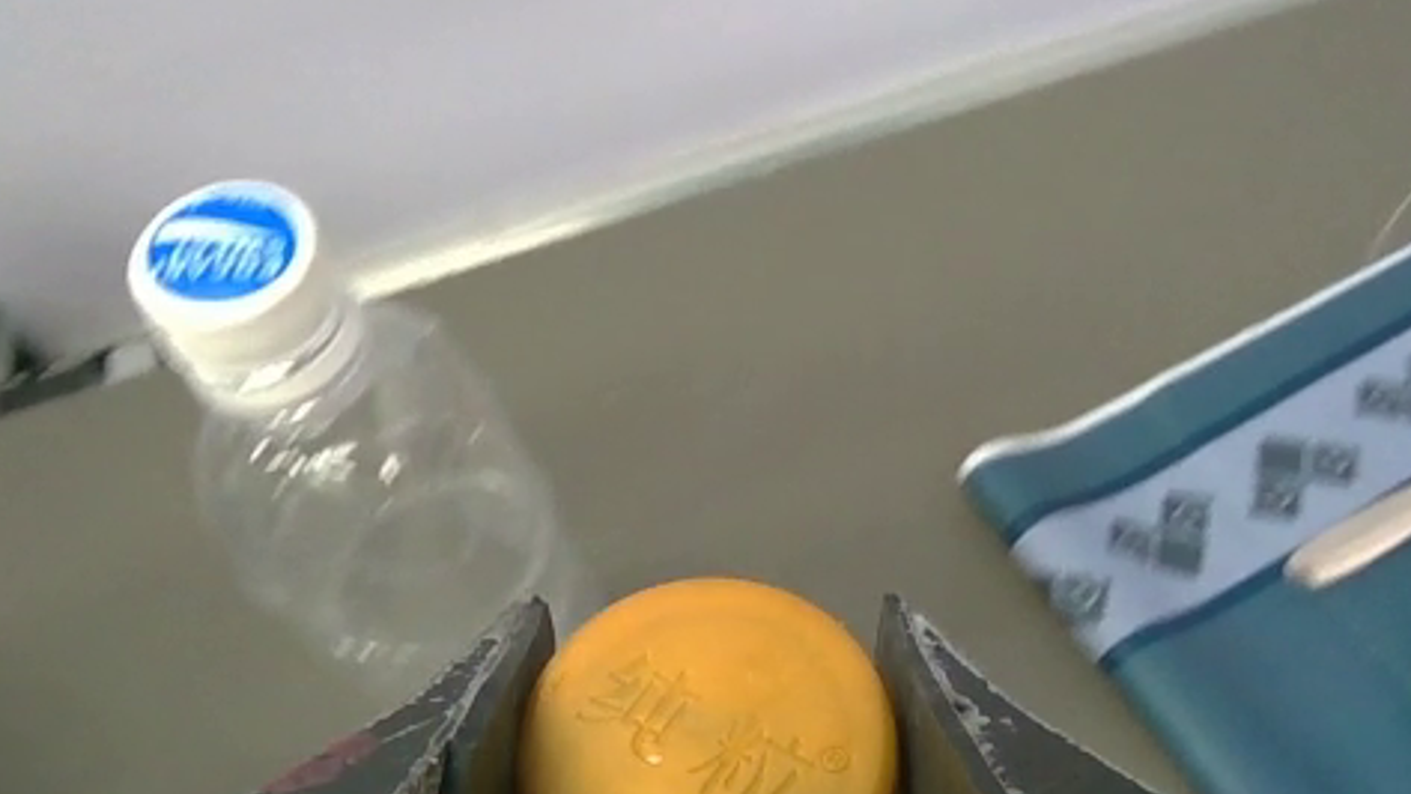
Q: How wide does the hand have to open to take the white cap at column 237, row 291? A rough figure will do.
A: About 3 centimetres.
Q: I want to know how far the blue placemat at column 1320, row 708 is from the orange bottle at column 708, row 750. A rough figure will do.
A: About 28 centimetres.
